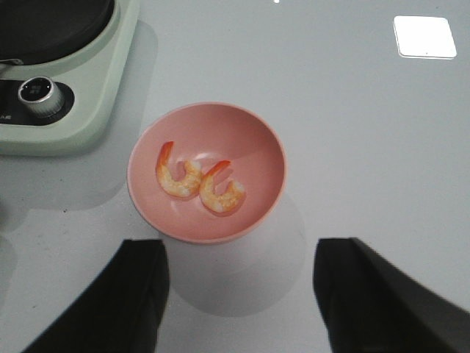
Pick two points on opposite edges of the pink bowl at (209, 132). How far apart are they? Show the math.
Real size ≈ 13.2 cm
Edge pixels: (128, 172), (286, 172)
Apparent size = 286 - 128 = 158 px
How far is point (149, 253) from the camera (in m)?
0.103
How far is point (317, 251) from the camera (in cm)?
11.1
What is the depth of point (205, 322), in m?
0.303
